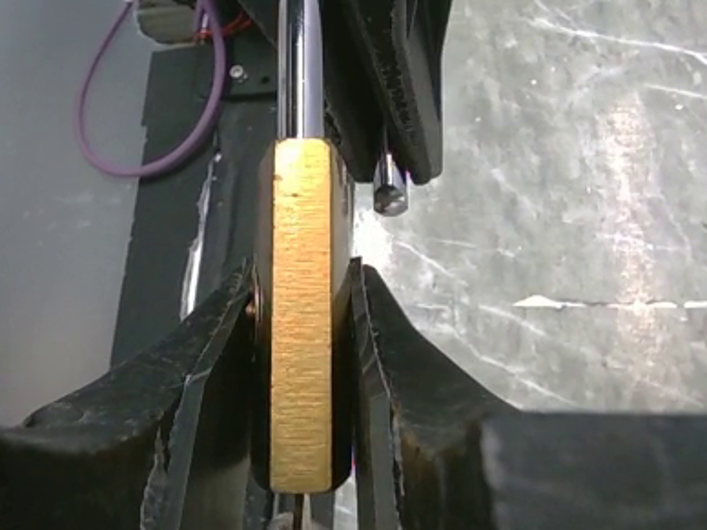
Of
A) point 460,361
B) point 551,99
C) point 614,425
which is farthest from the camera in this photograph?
point 551,99

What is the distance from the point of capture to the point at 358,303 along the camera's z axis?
0.120 metres

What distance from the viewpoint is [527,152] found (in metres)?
0.454

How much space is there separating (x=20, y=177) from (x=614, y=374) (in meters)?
0.439

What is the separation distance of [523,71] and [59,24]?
1.257ft

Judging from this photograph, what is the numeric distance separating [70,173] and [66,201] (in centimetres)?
2.2

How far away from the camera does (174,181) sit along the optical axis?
19.81 inches

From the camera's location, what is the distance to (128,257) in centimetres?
49.4

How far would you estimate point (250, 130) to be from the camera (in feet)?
1.647

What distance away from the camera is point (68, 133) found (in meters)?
0.539

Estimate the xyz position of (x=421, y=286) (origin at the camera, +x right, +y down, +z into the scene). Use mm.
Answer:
(42, 13, 446)

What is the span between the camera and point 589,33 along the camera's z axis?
46.7 cm

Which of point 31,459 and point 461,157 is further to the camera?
point 461,157

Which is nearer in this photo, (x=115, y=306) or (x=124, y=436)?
(x=124, y=436)

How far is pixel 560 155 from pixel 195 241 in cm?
24.5

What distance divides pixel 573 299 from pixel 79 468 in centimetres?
40.4

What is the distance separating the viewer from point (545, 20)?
1.567ft

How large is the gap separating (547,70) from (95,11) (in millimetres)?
367

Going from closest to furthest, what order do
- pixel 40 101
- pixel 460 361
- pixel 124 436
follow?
pixel 124 436, pixel 460 361, pixel 40 101

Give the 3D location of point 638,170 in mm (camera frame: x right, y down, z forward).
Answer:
(172, -58, 435)

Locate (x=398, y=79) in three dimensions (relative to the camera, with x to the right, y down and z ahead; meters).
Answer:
(0.009, -0.037, 0.139)

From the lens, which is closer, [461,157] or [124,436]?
[124,436]

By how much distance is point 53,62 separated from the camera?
56.4cm
